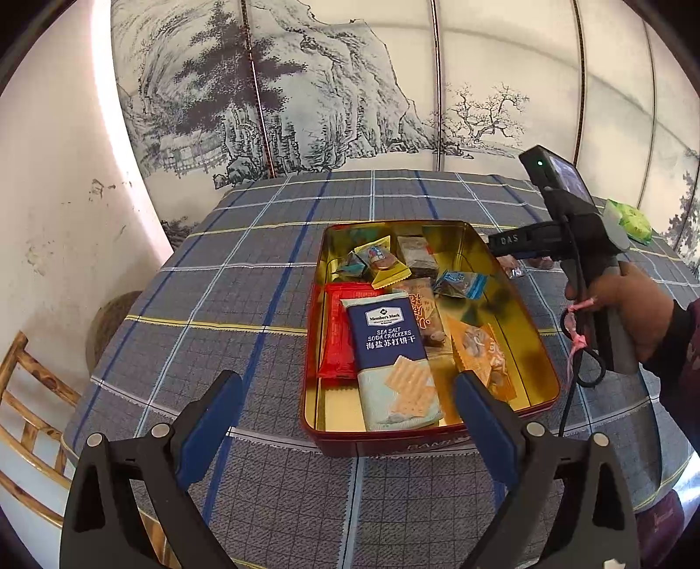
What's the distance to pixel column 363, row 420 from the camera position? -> Approx. 18.9 centimeters
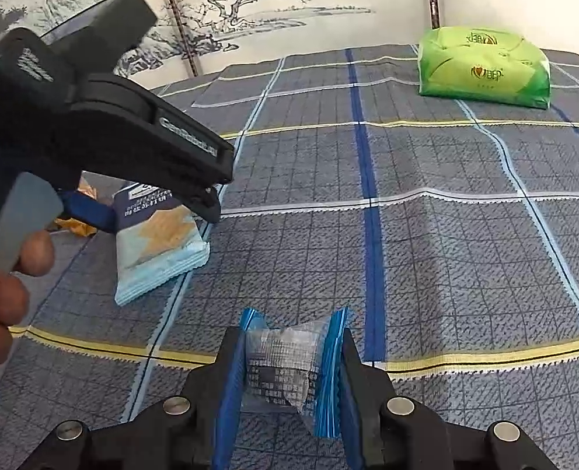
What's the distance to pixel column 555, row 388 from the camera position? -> Approx. 10.5 centimeters
